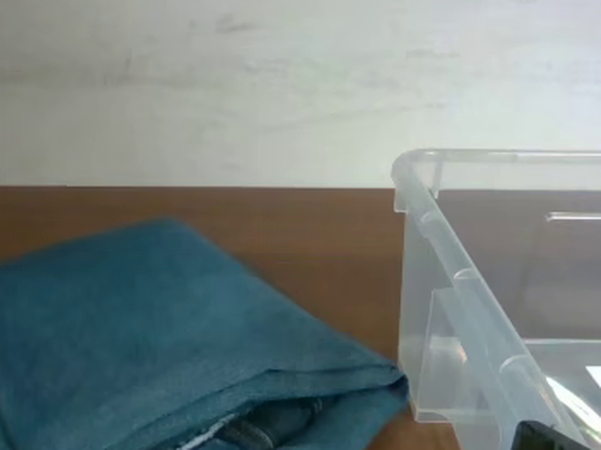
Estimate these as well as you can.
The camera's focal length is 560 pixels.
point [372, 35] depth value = 57.2cm
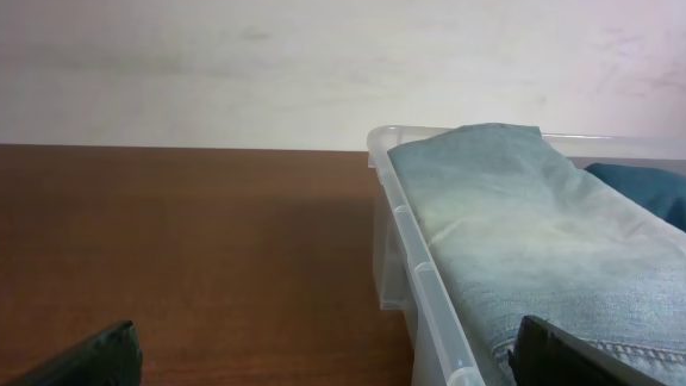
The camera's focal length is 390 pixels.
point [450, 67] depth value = 59.4cm
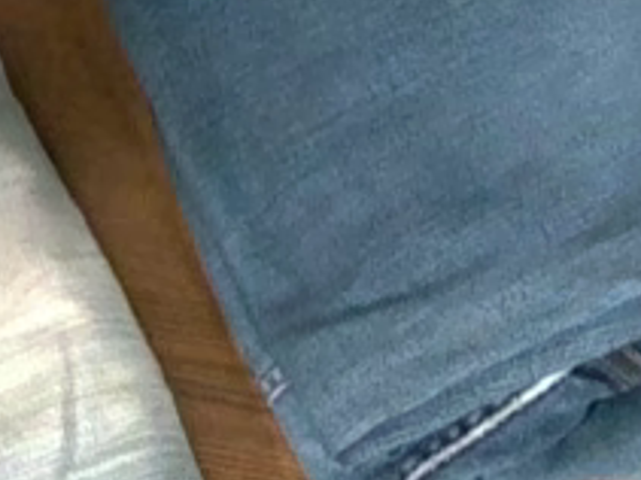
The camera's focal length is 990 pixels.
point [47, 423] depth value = 33.4cm
